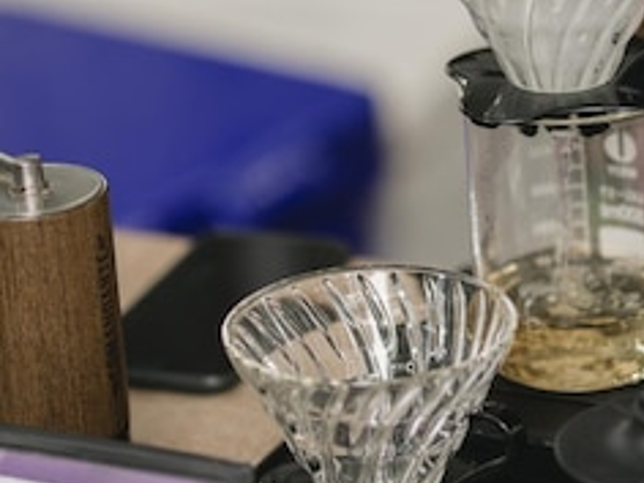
what depth is the glass measuring beaker at (582, 244) at
(a) 3.7 feet
(b) 5.3 feet
(c) 2.6 feet
b
